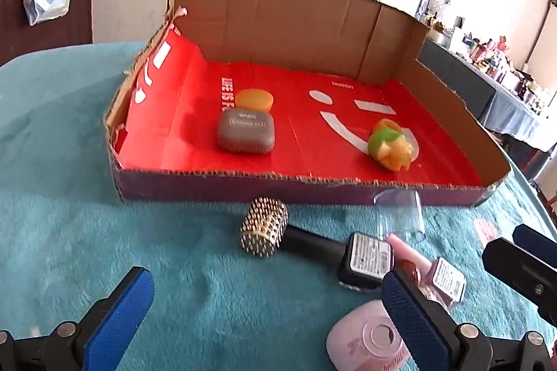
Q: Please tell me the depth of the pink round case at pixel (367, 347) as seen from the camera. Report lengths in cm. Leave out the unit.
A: 12.1
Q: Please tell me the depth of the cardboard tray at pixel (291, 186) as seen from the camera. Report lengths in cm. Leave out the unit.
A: 17.5
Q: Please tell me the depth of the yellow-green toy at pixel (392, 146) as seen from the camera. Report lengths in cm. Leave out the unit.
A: 23.8
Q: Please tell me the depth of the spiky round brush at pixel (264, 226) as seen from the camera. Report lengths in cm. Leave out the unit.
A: 16.3
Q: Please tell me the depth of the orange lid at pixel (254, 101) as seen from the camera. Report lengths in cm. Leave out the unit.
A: 25.9
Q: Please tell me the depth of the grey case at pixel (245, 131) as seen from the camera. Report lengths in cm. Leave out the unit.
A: 22.3
